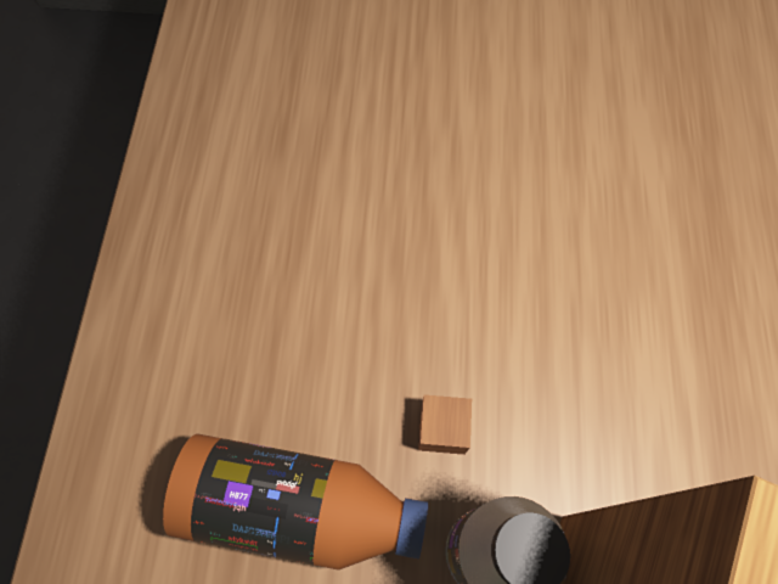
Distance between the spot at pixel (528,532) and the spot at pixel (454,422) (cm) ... 12
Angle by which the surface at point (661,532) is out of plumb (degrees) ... 0
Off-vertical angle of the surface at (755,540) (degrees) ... 90
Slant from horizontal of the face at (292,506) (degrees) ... 4
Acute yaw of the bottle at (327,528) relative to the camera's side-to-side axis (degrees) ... 10
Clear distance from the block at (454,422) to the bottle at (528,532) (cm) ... 3
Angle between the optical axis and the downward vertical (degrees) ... 22
